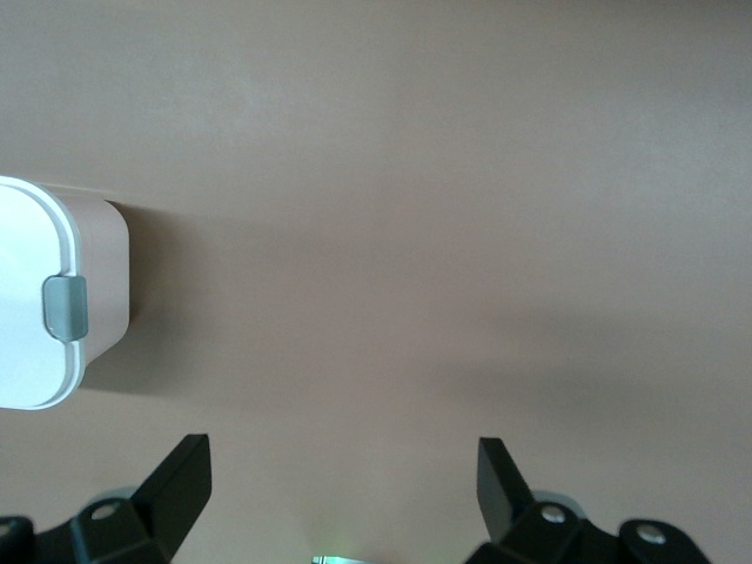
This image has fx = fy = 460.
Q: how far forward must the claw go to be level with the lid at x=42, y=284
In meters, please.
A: The lid at x=42, y=284: 0.274m.
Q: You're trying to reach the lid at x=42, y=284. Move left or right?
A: Going by the photo, left.
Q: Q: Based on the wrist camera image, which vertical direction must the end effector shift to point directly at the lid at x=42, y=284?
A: Up.
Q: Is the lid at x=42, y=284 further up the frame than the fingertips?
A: Yes.
